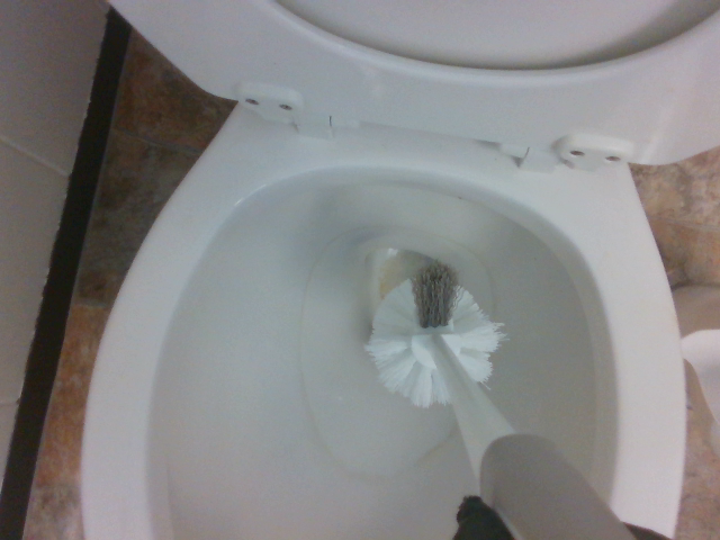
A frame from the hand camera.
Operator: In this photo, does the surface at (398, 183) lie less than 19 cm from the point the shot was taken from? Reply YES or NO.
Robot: NO.
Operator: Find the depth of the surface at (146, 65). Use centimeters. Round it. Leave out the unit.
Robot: 84
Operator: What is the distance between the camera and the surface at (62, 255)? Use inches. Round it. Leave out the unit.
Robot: 31
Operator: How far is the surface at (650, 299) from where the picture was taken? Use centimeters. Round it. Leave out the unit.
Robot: 43
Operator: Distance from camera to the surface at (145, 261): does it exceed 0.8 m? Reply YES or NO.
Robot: NO.
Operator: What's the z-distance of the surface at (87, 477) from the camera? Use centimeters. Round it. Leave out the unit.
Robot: 40
